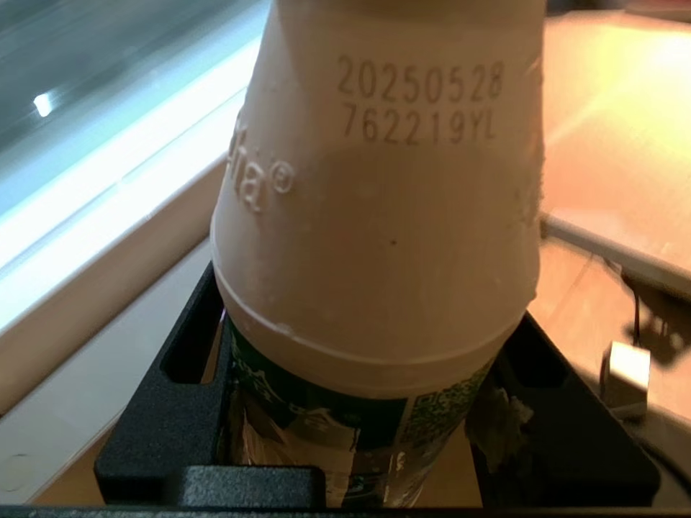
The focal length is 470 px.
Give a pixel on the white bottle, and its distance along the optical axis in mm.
(x=378, y=215), 61mm
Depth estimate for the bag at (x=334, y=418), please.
Not in frame.
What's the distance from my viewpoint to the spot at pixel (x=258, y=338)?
76mm.
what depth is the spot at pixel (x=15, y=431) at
244mm.
